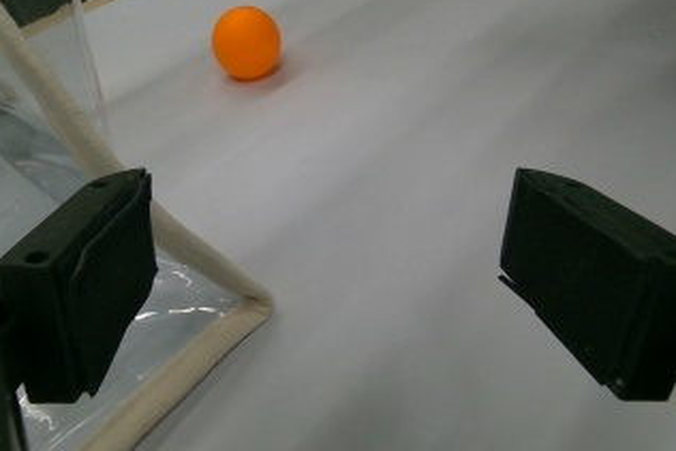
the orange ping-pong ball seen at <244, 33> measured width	37 mm
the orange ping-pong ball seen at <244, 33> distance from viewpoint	256 mm
